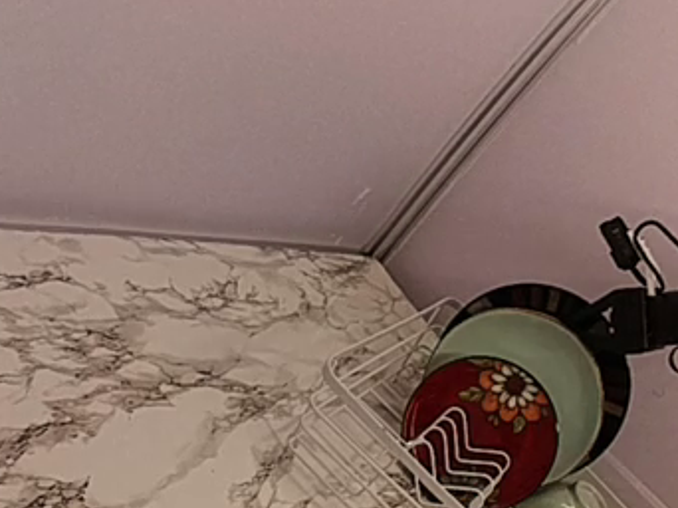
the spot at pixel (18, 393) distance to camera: 18.4 in
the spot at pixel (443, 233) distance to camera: 39.8 in
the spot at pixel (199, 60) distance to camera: 25.0 in
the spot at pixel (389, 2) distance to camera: 28.2 in
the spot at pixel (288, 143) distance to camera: 31.1 in
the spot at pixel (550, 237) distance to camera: 35.3 in
